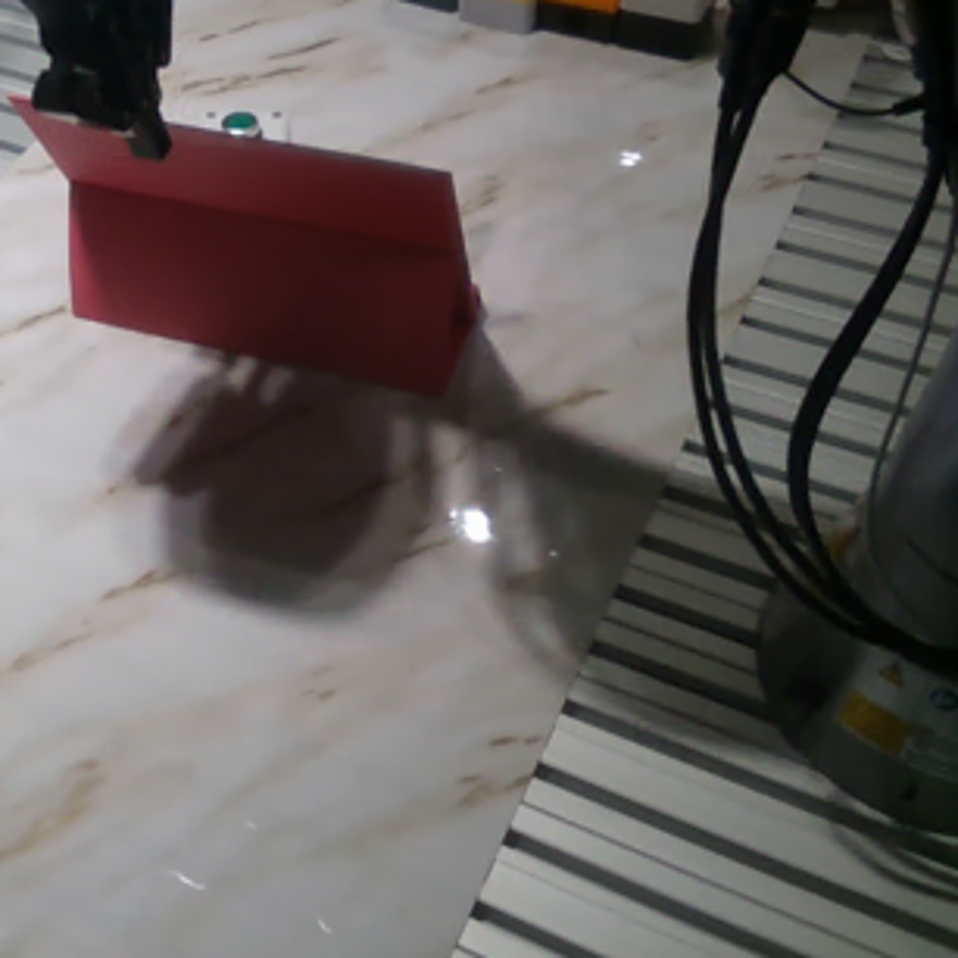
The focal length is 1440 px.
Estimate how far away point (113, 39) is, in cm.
76.1
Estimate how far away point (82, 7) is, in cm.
74.5
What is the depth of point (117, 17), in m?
0.76
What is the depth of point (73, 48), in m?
0.75
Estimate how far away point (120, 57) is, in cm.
77.4
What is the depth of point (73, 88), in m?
0.75
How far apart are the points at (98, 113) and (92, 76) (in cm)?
3.4
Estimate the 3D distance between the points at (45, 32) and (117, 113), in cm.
6.1
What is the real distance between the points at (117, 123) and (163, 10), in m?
0.08
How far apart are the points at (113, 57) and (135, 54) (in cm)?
3.1
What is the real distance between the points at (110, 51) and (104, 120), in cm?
3.6
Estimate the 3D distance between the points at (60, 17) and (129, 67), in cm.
5.7
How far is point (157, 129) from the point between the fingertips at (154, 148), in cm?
1.3
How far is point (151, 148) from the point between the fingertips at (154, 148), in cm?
1.6
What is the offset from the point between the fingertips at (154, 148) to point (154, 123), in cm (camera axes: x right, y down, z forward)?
0.2, -1.2, -1.2
